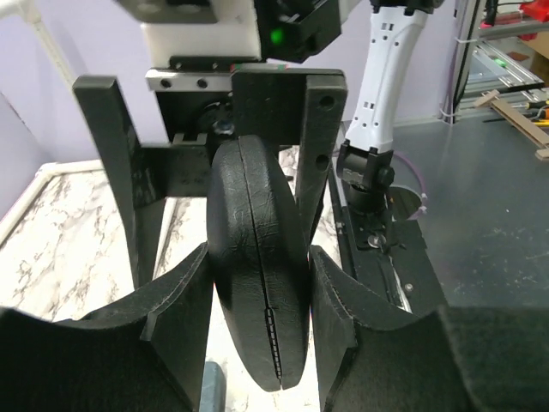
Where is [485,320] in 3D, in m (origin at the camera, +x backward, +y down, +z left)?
(-0.033, 0.011, -0.020)

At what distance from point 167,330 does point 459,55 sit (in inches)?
32.83

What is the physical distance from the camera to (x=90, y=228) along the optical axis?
2.339ft

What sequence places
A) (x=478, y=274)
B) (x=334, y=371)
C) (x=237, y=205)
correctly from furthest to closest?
1. (x=478, y=274)
2. (x=237, y=205)
3. (x=334, y=371)

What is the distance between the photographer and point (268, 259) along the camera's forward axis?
11.4cm

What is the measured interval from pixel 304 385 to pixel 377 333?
443 millimetres

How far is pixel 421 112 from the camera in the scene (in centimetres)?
82.2

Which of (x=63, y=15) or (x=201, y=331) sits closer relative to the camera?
(x=201, y=331)

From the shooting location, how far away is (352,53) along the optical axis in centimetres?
73.8

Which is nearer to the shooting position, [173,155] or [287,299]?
[287,299]

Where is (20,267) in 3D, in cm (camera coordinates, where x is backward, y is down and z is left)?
(-66.1, 11.4, 51.1)

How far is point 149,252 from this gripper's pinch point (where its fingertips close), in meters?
0.092

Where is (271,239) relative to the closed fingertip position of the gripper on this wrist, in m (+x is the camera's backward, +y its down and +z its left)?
(0.035, -0.009, -0.005)

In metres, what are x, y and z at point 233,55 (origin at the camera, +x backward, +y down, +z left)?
(-0.176, -0.082, 0.023)

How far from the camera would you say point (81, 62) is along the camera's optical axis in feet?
2.418

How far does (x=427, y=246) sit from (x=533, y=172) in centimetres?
29.6

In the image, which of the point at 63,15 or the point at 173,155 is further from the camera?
the point at 63,15

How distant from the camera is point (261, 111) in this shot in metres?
0.188

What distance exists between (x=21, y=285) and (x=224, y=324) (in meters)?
0.418

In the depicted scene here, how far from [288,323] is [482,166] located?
0.705 meters

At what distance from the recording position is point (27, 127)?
0.850 meters

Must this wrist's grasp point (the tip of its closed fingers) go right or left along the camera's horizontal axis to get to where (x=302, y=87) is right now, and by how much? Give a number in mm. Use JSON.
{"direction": "right", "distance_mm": 20}

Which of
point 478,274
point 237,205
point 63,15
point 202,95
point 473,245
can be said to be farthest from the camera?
point 63,15

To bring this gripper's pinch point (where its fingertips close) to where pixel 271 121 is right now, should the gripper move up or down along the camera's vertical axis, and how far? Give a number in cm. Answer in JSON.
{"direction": "up", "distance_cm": 6.9}

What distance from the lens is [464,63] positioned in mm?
722

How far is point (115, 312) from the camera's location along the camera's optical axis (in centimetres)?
7.6

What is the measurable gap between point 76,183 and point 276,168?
875 millimetres
